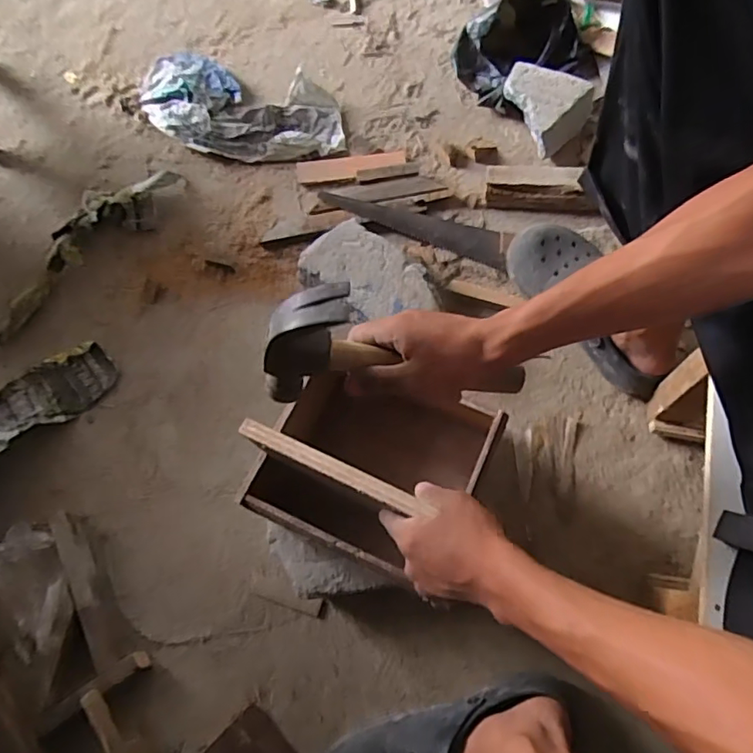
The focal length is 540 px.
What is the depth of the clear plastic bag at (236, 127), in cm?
92.1
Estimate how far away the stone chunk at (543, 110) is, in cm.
88.0
